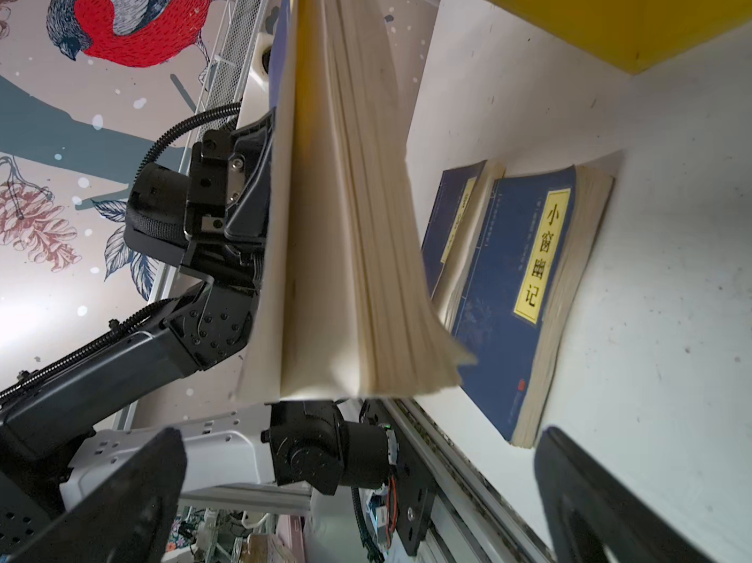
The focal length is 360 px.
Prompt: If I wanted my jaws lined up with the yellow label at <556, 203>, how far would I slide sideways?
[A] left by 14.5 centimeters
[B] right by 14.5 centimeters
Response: B

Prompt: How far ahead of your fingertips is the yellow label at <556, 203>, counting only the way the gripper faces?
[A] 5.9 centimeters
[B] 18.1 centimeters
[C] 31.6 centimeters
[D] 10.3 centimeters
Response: B

